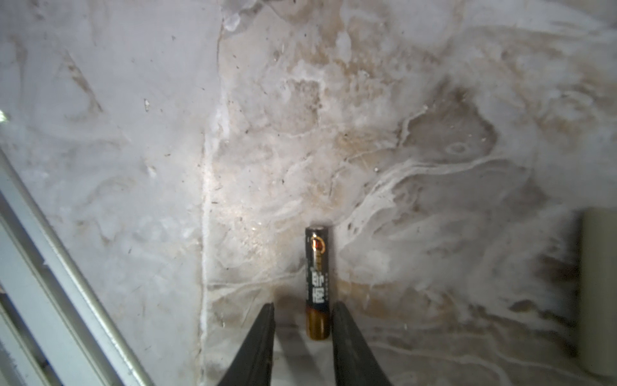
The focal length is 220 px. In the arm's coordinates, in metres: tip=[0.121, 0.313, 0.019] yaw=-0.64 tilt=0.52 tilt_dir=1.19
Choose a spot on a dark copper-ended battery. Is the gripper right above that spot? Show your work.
Dark copper-ended battery: at (316, 240)
Where the gripper would land: (302, 309)
Error right in the picture ≈ 0.007 m
Error up in the picture ≈ 0.030 m
Picture right, in the arm's axes = (cos(yaw), sin(yaw)) = (cos(-0.64), sin(-0.64)) = (0.802, -0.597)
Picture up, in the arm's axes = (-sin(yaw), cos(yaw)) = (0.597, 0.802)
Move = error right × picture right + error up × picture up = 0.007 × (0.802, -0.597) + 0.030 × (0.597, 0.802) = (0.024, 0.020) m
Goal = tip + move = (0.121, 0.313) + (0.024, 0.020) = (0.145, 0.333) m
Length of the move = √(0.024² + 0.020²) = 0.031 m
Lined up (within 0.02 m)? 0.031 ≥ 0.02, so no
